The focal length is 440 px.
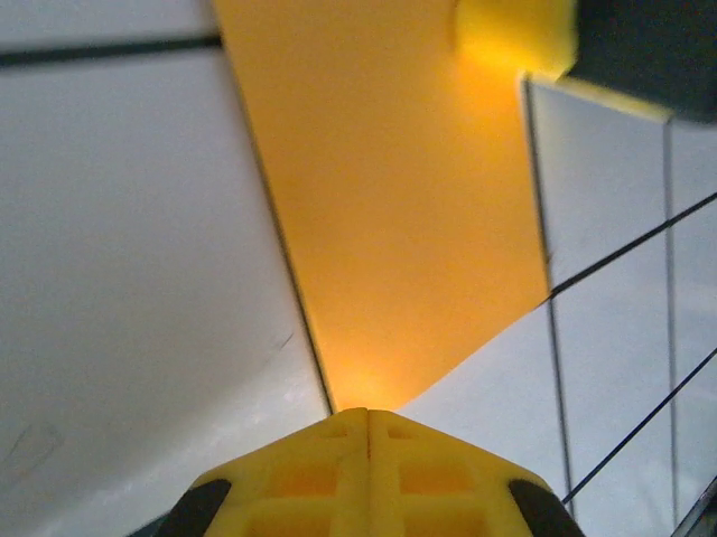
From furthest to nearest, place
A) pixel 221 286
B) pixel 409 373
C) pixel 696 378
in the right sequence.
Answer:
pixel 696 378, pixel 409 373, pixel 221 286

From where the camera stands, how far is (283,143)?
107mm

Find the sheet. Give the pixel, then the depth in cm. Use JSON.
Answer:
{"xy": [392, 224], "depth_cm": 12.7}

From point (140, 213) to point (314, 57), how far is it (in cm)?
5.6

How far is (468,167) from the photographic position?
0.462 ft

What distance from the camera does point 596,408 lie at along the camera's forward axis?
0.668ft

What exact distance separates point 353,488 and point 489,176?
114 mm

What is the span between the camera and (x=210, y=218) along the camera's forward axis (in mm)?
100

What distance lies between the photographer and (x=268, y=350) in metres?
0.112

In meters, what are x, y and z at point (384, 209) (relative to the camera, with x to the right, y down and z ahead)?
(0.008, -0.017, 0.125)

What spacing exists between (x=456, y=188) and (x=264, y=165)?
6.3 cm

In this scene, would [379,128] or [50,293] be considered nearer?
[50,293]

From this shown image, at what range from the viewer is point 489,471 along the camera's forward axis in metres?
0.066

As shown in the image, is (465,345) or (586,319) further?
(586,319)

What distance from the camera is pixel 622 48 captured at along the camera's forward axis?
0.107m

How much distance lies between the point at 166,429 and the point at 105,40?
0.270ft

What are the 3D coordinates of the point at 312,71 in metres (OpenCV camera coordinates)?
(-0.011, -0.049, 0.108)

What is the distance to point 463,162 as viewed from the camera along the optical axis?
0.139 m
